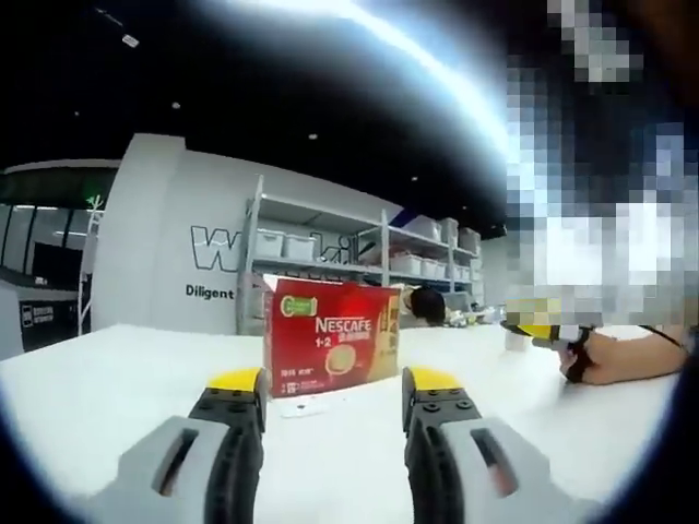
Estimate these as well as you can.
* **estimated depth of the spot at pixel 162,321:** 1781 millimeters
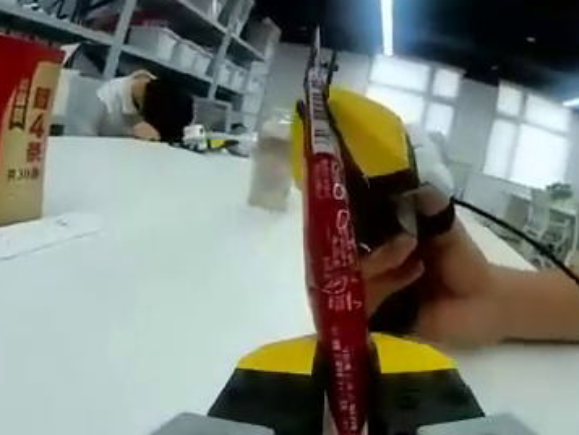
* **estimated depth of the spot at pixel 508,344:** 231 millimeters
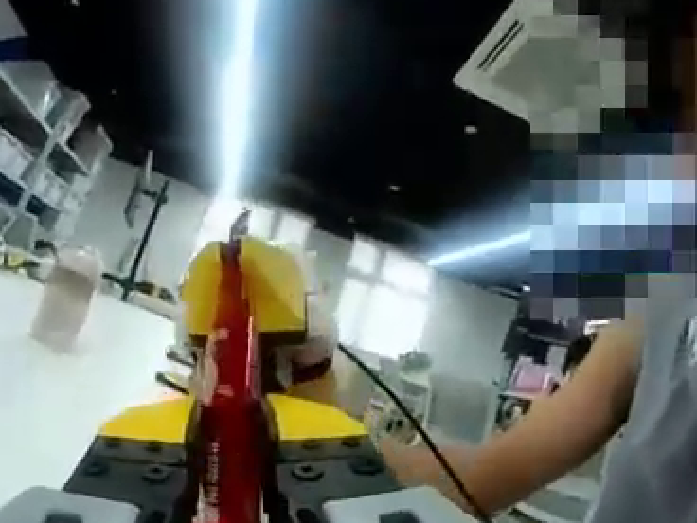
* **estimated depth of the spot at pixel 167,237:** 4321 millimeters
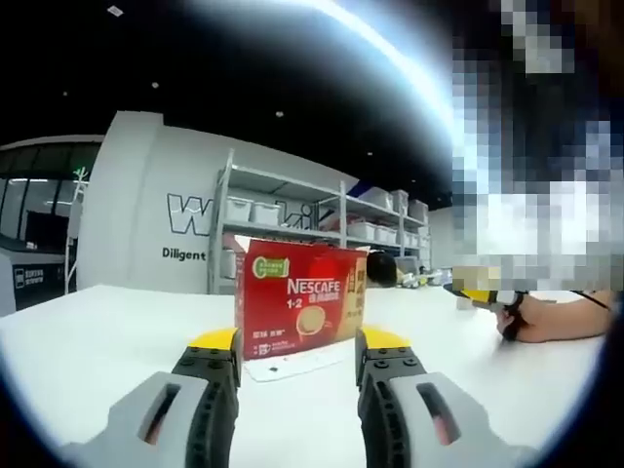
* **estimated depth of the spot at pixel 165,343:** 235 millimeters
